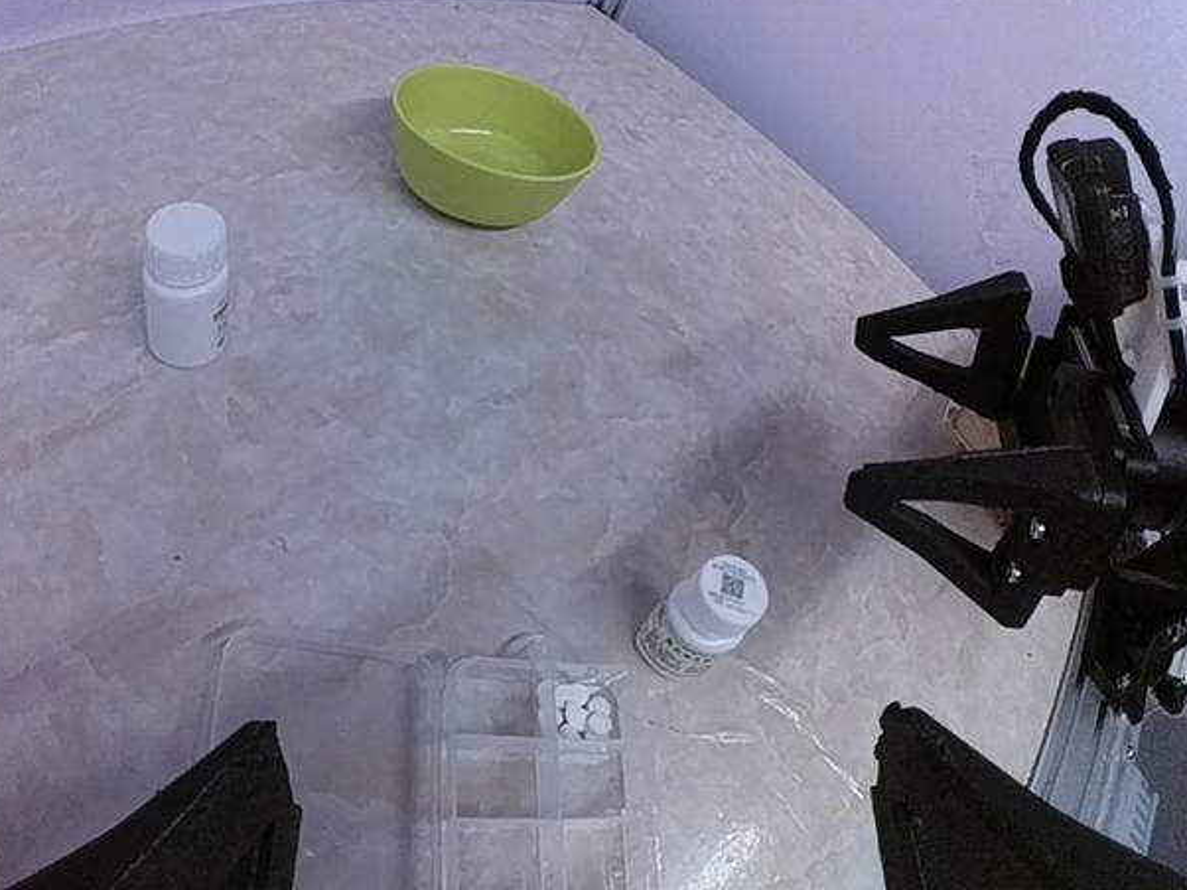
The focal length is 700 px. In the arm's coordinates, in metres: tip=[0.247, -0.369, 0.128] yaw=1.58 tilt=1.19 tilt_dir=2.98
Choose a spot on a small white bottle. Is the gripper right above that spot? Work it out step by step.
Small white bottle: pixel (184, 267)
Spot straight below the gripper: (430, 832)
Error right in the picture ≈ -0.113 m
Error up in the picture ≈ 0.150 m
Picture right, in the arm's axes = (cos(yaw), sin(yaw)) = (cos(1.58), sin(1.58)) = (-0.009, 1.000)
Picture up, in the arm's axes = (-sin(yaw), cos(yaw)) = (-1.000, -0.009)
Move = error right × picture right + error up × picture up = -0.113 × (-0.009, 1.000) + 0.150 × (-1.000, -0.009) = (-0.149, -0.114) m
New position = tip + move = (0.247, -0.369) + (-0.149, -0.114) = (0.098, -0.483) m
Distance to move = √((-0.149)² + (-0.114)²) = 0.188 m
Lined up (within 0.02 m)? 0.188 ≥ 0.02, so no
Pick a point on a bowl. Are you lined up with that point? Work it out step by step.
Bowl: pixel (495, 148)
Spot straight below the gripper: (430, 832)
Error right in the picture ≈ -0.006 m (as if seen from straight overhead; perspective puts the point's pixel right of the landing spot)
Error up in the picture ≈ 0.345 m
Picture right, in the arm's axes = (cos(yaw), sin(yaw)) = (cos(1.58), sin(1.58)) = (-0.009, 1.000)
Picture up, in the arm's axes = (-sin(yaw), cos(yaw)) = (-1.000, -0.009)
Move = error right × picture right + error up × picture up = -0.006 × (-0.009, 1.000) + 0.345 × (-1.000, -0.009) = (-0.345, -0.009) m
New position = tip + move = (0.247, -0.369) + (-0.345, -0.009) = (-0.098, -0.378) m
Distance to move = √((-0.345)² + (-0.009)²) = 0.345 m
Lined up (within 0.02 m)? 0.345 ≥ 0.02, so no
